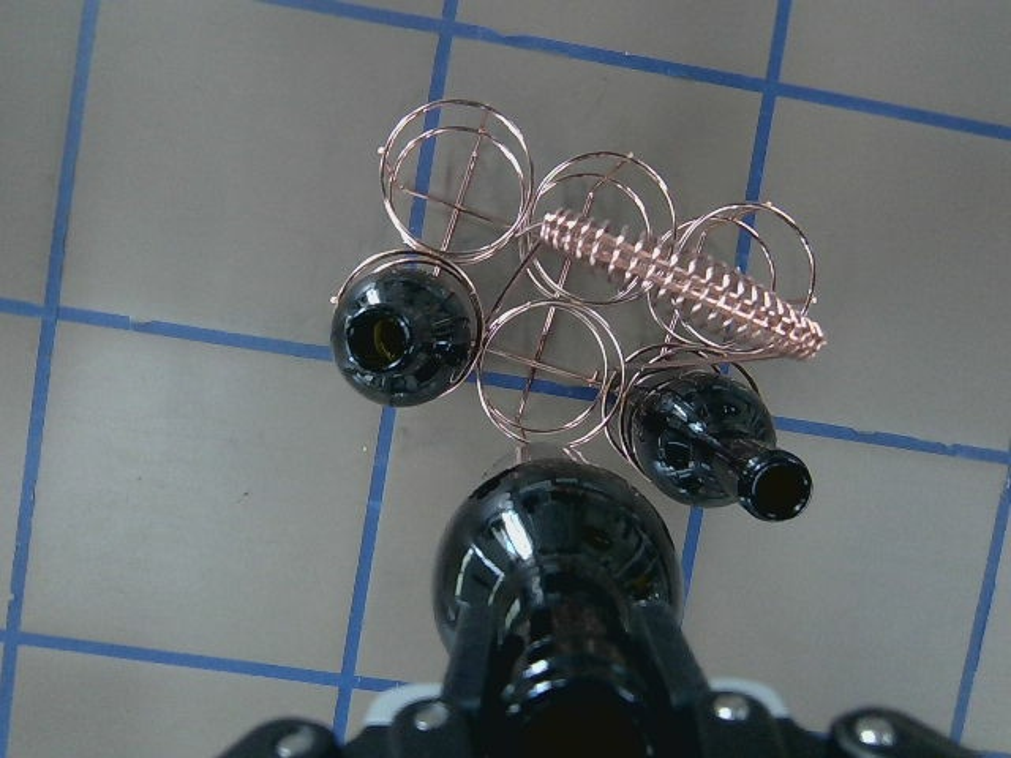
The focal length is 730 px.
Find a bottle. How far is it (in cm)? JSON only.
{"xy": [700, 430], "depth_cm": 36.3}
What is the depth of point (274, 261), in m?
0.52
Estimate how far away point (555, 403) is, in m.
0.54
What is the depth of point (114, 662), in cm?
53.6
